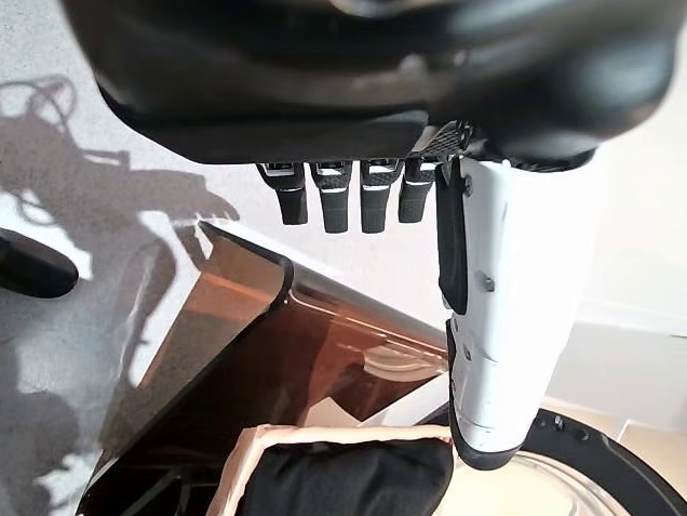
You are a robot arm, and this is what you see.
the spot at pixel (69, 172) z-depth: 47 cm
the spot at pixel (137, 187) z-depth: 52 cm
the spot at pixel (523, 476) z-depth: 38 cm
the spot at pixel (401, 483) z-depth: 29 cm
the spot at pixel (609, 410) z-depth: 89 cm
